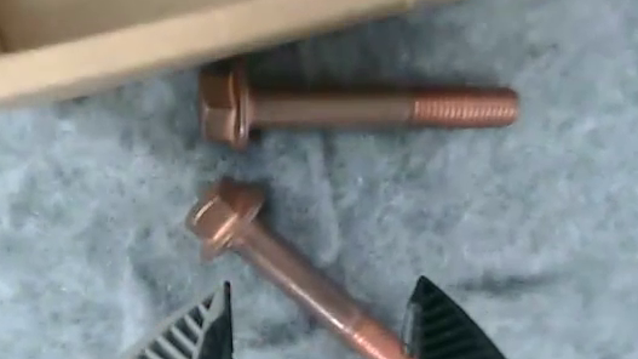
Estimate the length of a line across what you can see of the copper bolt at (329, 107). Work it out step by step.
Actual size ≈ 8.1 cm
Endpoints: (200, 107), (518, 107)
Size in the image = 518 - 200 = 318 px
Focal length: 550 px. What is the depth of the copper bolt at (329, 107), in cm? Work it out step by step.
Distance = focal length · actual size / size in the image = 550 · 8.1 / 318 = 14.0 cm
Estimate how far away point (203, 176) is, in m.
0.14
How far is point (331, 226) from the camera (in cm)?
15.0
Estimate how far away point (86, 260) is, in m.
0.14
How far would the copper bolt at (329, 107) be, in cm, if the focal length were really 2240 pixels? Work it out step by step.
Distance = focal length · actual size / size in the image = 2240 · 8.1 / 318 = 57.1 cm
